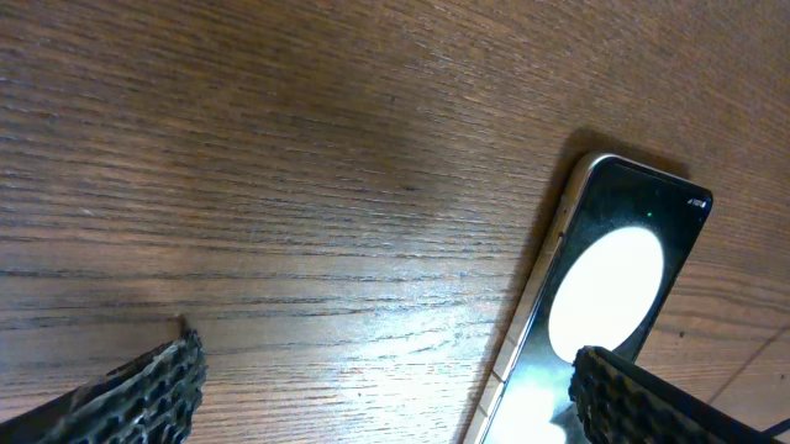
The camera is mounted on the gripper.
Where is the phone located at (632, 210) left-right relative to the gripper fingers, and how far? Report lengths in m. 0.080 m to the right
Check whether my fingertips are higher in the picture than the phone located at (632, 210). no
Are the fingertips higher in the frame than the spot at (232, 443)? yes
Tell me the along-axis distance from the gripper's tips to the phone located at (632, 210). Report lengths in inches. 2.0 in
